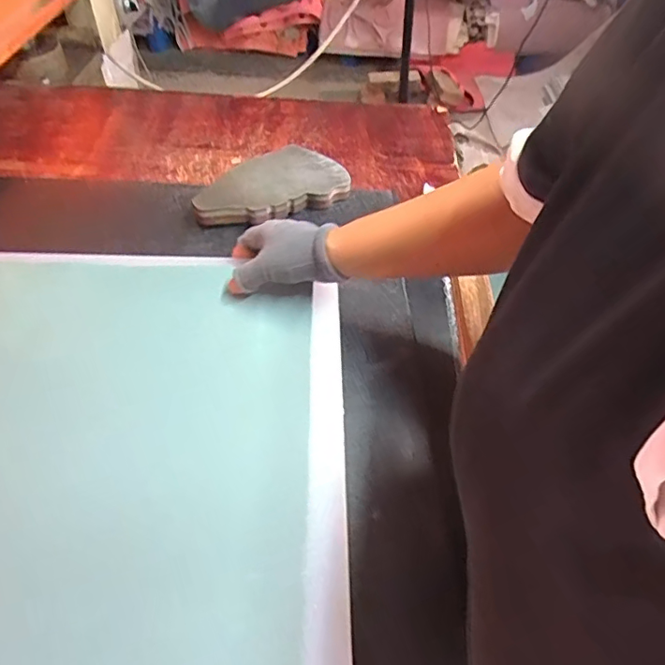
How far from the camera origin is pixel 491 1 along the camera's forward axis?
96.46 inches

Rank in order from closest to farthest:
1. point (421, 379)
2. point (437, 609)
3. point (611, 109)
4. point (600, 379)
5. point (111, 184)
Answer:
1. point (600, 379)
2. point (611, 109)
3. point (437, 609)
4. point (421, 379)
5. point (111, 184)

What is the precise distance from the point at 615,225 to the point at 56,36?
102.9 cm

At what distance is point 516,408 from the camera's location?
232 millimetres

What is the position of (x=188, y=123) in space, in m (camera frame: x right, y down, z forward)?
(-0.207, -0.302, 0.795)

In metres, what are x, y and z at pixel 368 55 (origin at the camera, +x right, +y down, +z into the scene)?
(0.165, -1.265, 2.519)

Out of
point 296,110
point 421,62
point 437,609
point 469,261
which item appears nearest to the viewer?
point 437,609

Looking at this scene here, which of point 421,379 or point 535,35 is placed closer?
point 421,379

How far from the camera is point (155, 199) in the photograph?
67.2 centimetres

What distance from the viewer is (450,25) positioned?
2489 millimetres

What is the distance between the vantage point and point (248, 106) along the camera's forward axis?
33.53 inches

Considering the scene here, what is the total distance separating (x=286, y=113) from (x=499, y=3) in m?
2.083

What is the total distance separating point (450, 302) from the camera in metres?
0.585

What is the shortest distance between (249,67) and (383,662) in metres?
2.753

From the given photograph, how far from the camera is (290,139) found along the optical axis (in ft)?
2.589

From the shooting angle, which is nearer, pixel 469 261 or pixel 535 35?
pixel 469 261

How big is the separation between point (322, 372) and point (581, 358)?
0.295 m

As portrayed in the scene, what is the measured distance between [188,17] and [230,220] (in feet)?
6.624

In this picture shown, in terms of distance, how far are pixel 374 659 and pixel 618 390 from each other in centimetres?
26.6

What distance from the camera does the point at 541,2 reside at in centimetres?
235.6

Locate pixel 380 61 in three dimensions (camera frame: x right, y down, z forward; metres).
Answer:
(0.229, -1.289, 2.620)

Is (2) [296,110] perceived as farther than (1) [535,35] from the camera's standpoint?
No

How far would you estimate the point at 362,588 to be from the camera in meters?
0.387
